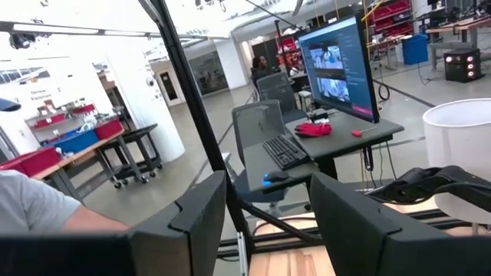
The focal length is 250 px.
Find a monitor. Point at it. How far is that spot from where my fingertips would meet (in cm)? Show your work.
Where the fingertips would meet: at (270, 182), depth ≈ 10.9 cm
Monitor: at (337, 65), depth ≈ 113.1 cm
Forward = object depth - fingertip depth = 113.1 - 10.9 = 102.2 cm
Right of the fingertips ≈ 40.6 cm
Down from the fingertips ≈ -35.6 cm
Total distance = √(forward² + right² + down²) = √(102.2² + 40.6² + (-35.6)²) = 115.6 cm
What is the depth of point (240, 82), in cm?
579.3
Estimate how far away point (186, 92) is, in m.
0.716
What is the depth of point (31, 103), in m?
4.721
